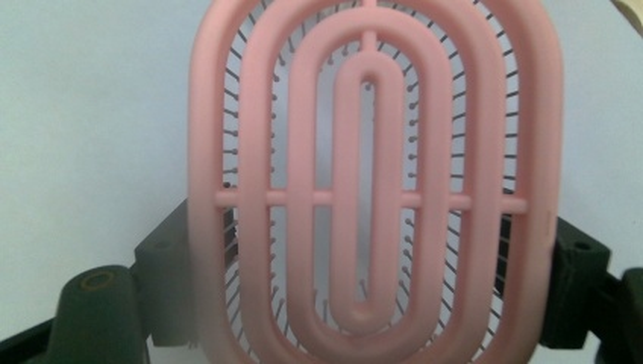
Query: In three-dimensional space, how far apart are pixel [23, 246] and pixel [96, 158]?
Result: Best guess: 5.0 centimetres.
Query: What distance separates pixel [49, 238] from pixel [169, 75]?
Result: roughly 9.8 centimetres
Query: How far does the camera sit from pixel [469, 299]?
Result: It's roughly 6.2 centimetres from the lens.
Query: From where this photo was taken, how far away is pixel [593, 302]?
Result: Looks like 6.7 centimetres.
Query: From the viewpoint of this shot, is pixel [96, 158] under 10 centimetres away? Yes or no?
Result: No.
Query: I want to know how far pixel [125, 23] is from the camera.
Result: That's 17.8 centimetres.
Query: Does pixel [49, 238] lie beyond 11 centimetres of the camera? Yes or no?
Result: Yes.
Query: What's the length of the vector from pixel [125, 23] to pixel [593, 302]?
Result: Around 22.6 centimetres, point to point.
